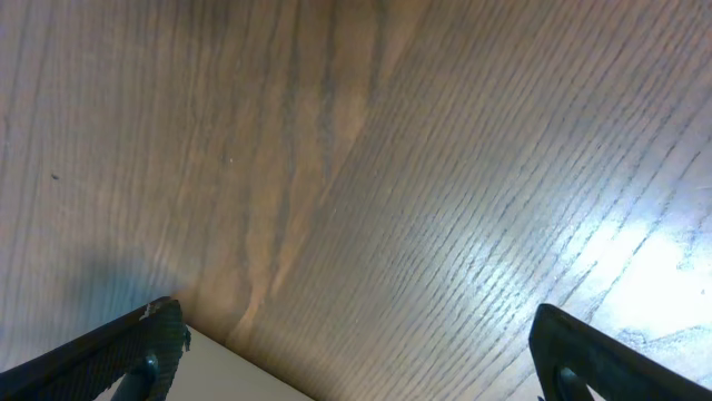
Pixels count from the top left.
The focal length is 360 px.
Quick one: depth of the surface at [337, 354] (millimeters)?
249mm
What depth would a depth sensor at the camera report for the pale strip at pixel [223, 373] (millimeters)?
253mm
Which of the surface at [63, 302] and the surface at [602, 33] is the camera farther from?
the surface at [63, 302]
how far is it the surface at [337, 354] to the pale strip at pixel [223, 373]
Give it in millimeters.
82mm
